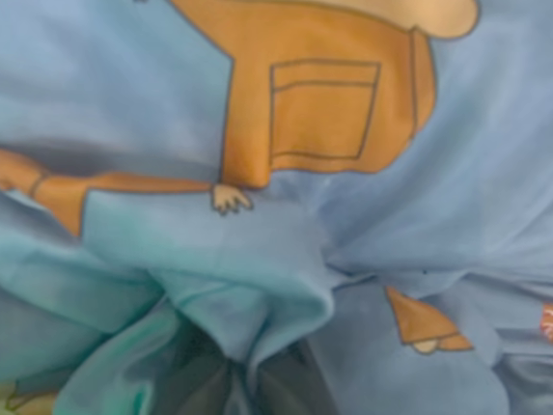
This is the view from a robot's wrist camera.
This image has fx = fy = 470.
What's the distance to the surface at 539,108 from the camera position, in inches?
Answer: 4 in
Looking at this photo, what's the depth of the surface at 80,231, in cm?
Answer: 8 cm
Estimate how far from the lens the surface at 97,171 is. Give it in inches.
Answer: 3 in
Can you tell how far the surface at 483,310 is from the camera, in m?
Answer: 0.12 m
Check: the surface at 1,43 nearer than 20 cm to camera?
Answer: yes
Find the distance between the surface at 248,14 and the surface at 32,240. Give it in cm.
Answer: 5 cm
